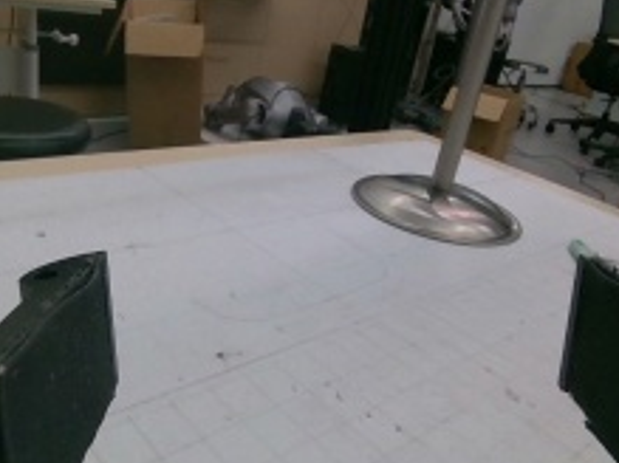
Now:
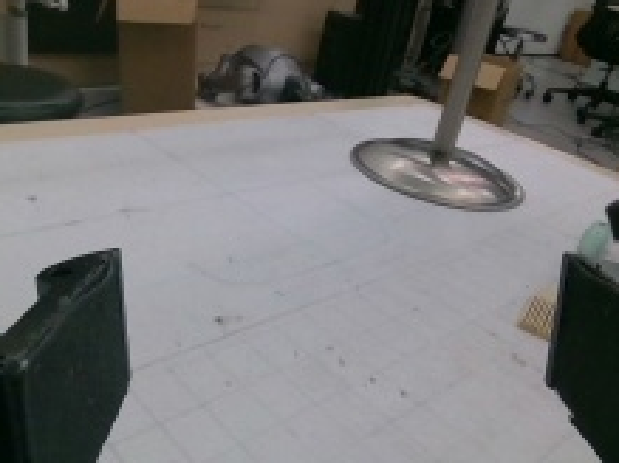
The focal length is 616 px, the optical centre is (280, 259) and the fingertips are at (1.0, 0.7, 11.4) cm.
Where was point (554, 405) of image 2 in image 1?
[548, 439]
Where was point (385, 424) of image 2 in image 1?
[380, 459]
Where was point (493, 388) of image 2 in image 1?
[486, 423]
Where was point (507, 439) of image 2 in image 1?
out of view
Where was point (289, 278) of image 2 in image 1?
[289, 313]
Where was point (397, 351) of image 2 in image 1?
[393, 386]
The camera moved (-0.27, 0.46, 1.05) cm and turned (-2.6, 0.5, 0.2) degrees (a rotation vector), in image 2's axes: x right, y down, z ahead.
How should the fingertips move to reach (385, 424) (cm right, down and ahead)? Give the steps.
Same point in image 1: (380, 459)
Lens distortion: small
Corrected for the turn = (380, 459) rotated by (2.6, -0.5, -0.2) degrees = (374, 428)
Parallax in x = 374 - 385 = -11 px
Pixels from centre = 374 - 280 = 94 px
Depth = (focal length * move right - pixels from centre * move ahead) / parallax = (616 * (-0.27) - 94 * 1.05) / (-11) = (-166.32 - 98.7) / (-11) = -265.02 / (-11) = 24.1 cm
Right of the camera = (x - centre x) * depth / focal length = (385 - 280) * 24.1 / 616 = 4.1 cm
Down from the camera = (y - centre y) * depth / focal length = (424 - 259) * 24.1 / 616 = 6.5 cm
Offset = (right, down, depth) - fingertips = (4.1, 6.5, 24.1) - (1.0, 0.7, 11.4) = (3.1, 5.8, 12.7) cm
Is that point where the fingertips would close? no
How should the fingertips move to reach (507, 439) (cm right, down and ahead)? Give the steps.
Same point in image 1: out of view, so can't triangulate
Depth by eye ~ 25.1 cm
Right of the camera = (x - centre x) * depth / focal length = (507 - 280) * 25.1 / 616 = 9.2 cm
Down from the camera = (y - centre y) * depth / focal length = (439 - 259) * 25.1 / 616 = 7.3 cm
Offset = (right, down, depth) - fingertips = (9.2, 7.3, 25.1) - (1.0, 0.7, 11.4) = (8.2, 6.6, 13.7) cm
Is that point where the fingertips would close? no
